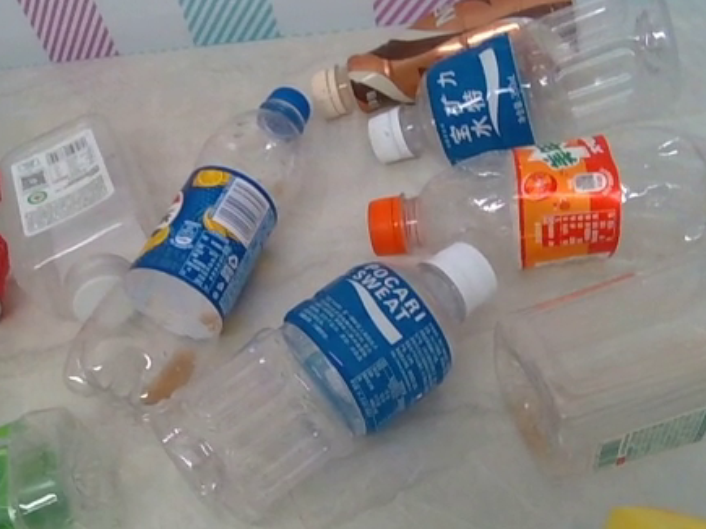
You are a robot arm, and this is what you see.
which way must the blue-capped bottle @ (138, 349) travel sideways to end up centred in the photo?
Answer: right
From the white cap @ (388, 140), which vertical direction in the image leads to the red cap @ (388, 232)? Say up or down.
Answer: down
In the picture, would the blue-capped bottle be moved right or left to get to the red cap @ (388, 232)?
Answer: right
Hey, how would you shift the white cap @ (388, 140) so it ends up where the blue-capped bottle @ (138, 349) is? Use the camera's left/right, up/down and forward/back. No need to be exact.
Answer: 13 centimetres left, 12 centimetres down, 9 centimetres back
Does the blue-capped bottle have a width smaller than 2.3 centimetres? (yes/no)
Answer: no
